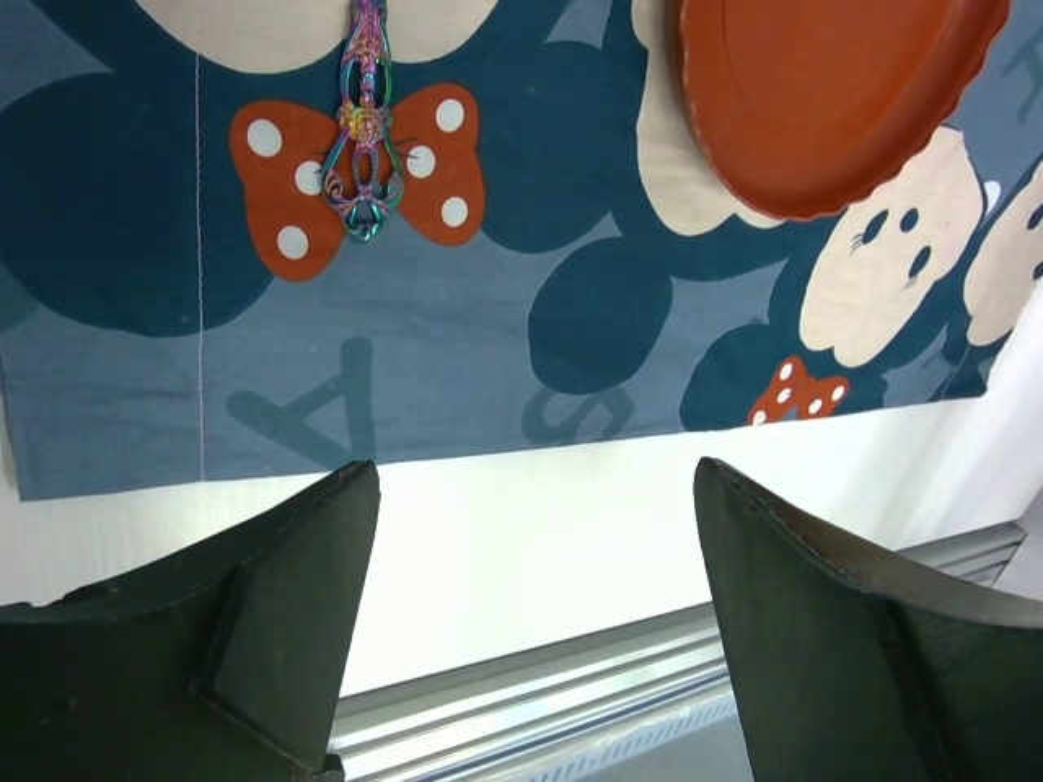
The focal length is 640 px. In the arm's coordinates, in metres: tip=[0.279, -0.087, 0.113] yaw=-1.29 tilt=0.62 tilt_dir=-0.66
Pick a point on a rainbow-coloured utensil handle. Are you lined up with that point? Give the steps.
Rainbow-coloured utensil handle: at (364, 114)
Where the gripper would land, going straight down: (396, 325)
Error right in the picture ≈ -0.003 m
Error up in the picture ≈ 0.070 m
Picture right, in the arm's axes = (cos(yaw), sin(yaw)) = (cos(-1.29), sin(-1.29)) = (0.277, -0.961)
Picture up, in the arm's axes = (-sin(yaw), cos(yaw)) = (0.961, 0.277)
Move = error right × picture right + error up × picture up = -0.003 × (0.277, -0.961) + 0.070 × (0.961, 0.277) = (0.066, 0.022) m
New position = tip + move = (0.279, -0.087) + (0.066, 0.022) = (0.345, -0.065) m
Distance to move = √(0.066² + 0.022²) = 0.070 m
Lined up (within 0.02 m)? 0.070 ≥ 0.02, so no
